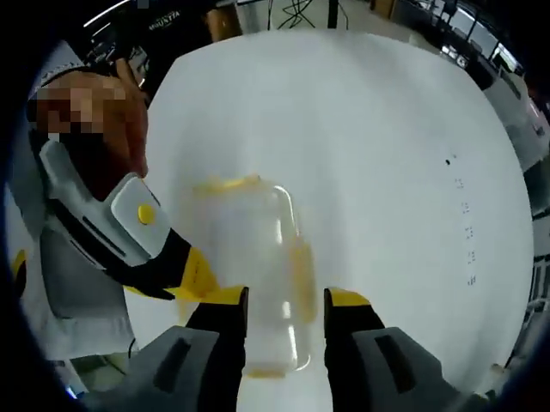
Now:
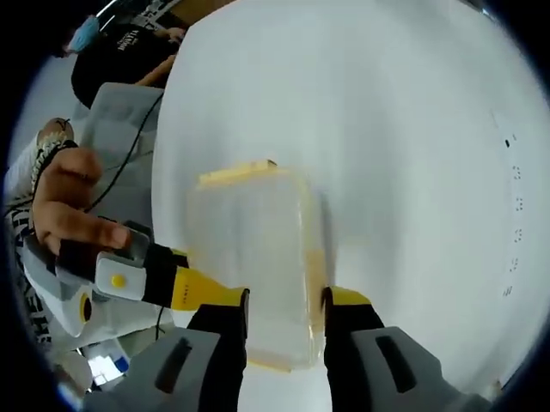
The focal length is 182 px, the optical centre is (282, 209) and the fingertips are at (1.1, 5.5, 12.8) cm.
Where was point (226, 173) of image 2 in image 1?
[219, 183]
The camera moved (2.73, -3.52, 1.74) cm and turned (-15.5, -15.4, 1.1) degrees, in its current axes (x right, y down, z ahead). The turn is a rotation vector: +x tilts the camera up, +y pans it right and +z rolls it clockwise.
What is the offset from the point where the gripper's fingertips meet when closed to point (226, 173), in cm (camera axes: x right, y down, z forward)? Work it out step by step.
Same point in image 1: (219, 183)
Lens distortion: small
With the camera's turn undone = (219, 183) rotated by (15.5, 15.4, -1.1) degrees = (267, 133)
Parallax in x = 267 - 226 = 41 px
Pixels from centre = 267 - 282 = -15 px
Depth = (focal length · move right - pixels from centre · move ahead) / parallax = (182 · 2.73 - (-15) · 1.74) / 41 = (496.86 - (-26.1)) / 41 = 522.96 / 41 = 12.8 cm
Right of the camera ≈ -4.1 cm
Down from the camera ≈ -2.6 cm
Offset = (right, down, depth) - fingertips = (-4.1, -2.6, 12.8) - (1.1, 5.5, 12.8) = (-5.2, -8.1, 0.0) cm
Would closing now pinch that exact spot? no
